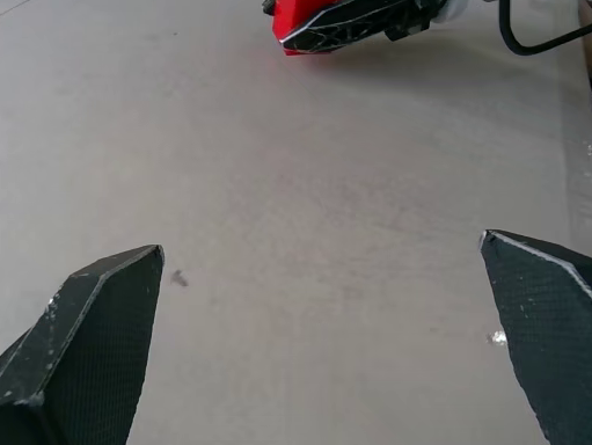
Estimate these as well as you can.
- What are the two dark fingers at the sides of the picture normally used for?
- They are used for gripping and holding objects.
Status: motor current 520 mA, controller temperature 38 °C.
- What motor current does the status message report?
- The reported motor current is 520 mA.
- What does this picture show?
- A mostly bare grey surface is seen between two dark gripper fingers, with a red and black object and a black cable at the top edge.
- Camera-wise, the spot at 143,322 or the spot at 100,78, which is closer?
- The spot at 143,322 is closest.
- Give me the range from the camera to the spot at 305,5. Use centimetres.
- It's roughly 26.3 centimetres from the lens.
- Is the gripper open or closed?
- It is open.
